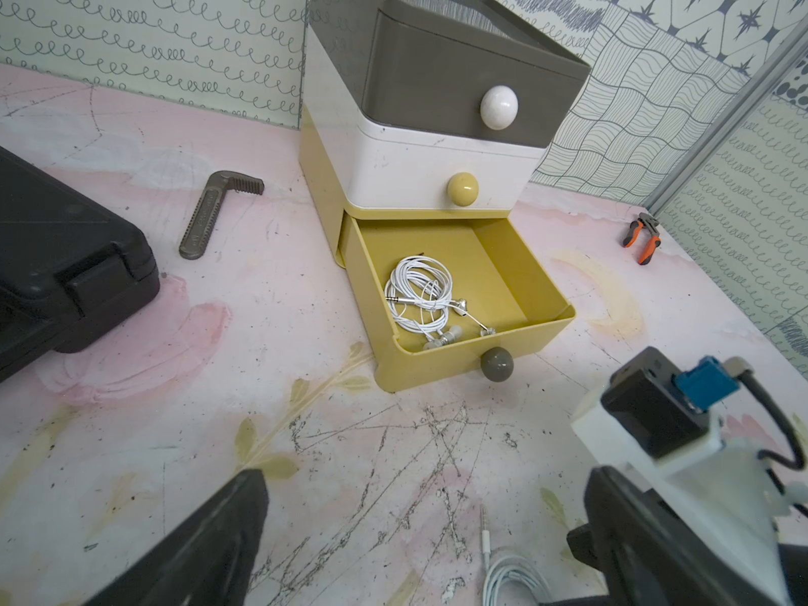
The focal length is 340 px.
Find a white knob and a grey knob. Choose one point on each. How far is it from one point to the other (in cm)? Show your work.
White knob: pixel (498, 106), depth ≈ 25.6 cm
Grey knob: pixel (495, 360), depth ≈ 29.2 cm
Difference across the image ≈ 18.6 cm
Depth difference = 29.2 - 25.6 = 3.6 cm
Distance = √(difference across the image² + depth difference²) = √(18.6² + 3.6²) = 18.9 cm
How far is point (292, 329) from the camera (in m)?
0.289
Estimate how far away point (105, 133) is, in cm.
35.8
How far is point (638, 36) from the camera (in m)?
0.544
